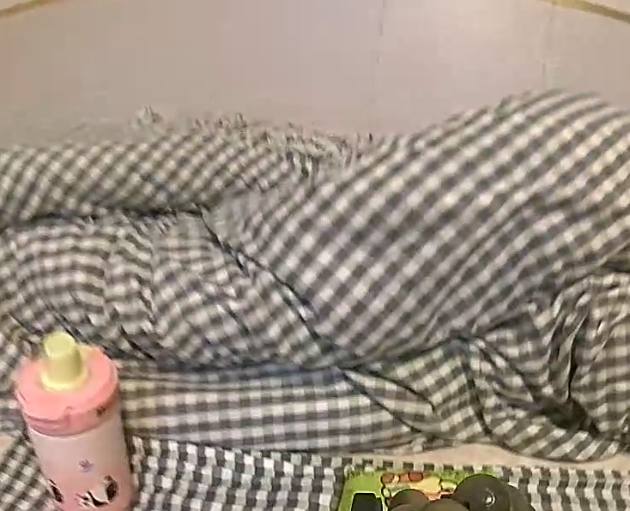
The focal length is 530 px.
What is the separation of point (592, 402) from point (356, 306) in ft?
0.78

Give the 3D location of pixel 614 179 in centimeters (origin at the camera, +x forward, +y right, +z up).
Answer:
(39.5, 24.6, 7.6)

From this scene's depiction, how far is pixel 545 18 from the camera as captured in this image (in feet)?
3.63

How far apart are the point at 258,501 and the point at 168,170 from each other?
0.34 metres

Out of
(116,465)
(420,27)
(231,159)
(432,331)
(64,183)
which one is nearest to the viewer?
(116,465)

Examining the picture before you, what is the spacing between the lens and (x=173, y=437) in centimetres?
45.9

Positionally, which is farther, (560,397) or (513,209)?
(560,397)

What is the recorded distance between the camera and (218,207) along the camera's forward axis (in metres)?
0.54

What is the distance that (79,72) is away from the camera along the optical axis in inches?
50.75

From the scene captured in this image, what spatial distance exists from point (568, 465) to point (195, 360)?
366 millimetres

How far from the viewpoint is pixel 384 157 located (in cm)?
41.8

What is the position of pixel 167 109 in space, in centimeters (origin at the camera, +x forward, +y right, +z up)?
(130.0, -38.3, 38.7)

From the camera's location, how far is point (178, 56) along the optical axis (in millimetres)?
1253

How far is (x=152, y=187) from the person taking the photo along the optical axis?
1.736ft

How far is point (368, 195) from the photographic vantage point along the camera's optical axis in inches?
15.79

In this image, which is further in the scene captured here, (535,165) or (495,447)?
(495,447)

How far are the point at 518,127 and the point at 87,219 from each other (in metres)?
0.41
